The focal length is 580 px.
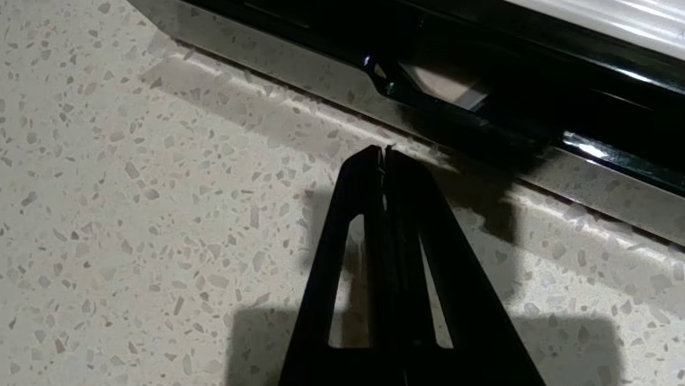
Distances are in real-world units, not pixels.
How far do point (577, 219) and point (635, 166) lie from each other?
0.176ft

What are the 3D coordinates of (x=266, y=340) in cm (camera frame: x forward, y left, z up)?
(18.4, 2.4, -4.7)

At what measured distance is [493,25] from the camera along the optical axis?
0.119 metres

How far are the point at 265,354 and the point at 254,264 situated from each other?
29 millimetres

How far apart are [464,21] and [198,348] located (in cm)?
13.1

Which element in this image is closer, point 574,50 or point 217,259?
point 574,50

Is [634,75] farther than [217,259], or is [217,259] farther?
[217,259]

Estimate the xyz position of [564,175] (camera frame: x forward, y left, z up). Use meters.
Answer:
(0.145, -0.056, 0.005)

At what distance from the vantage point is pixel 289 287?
0.613ft

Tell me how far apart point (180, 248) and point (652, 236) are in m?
0.148

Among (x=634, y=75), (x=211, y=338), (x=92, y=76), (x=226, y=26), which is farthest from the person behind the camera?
(x=92, y=76)

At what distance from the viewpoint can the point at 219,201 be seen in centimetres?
19.6

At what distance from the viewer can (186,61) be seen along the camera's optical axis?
0.680 feet

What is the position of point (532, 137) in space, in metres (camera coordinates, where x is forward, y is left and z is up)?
(0.133, -0.044, 0.013)

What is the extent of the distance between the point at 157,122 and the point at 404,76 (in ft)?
0.332

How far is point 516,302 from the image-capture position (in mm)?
174

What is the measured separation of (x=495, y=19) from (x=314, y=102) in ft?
0.286

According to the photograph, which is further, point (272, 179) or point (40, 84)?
point (40, 84)

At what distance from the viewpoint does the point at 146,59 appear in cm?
21.0

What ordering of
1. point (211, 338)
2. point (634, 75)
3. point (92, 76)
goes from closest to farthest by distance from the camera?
point (634, 75) → point (211, 338) → point (92, 76)

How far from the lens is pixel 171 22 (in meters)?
0.176

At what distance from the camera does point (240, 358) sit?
18.5 centimetres

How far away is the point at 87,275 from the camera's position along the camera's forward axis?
19.9 centimetres
